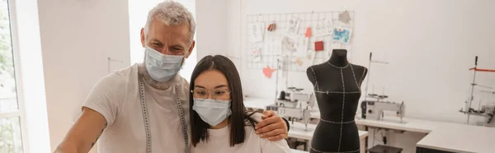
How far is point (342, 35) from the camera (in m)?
4.43
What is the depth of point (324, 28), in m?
4.54
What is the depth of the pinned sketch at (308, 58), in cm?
471.5
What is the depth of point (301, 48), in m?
4.74
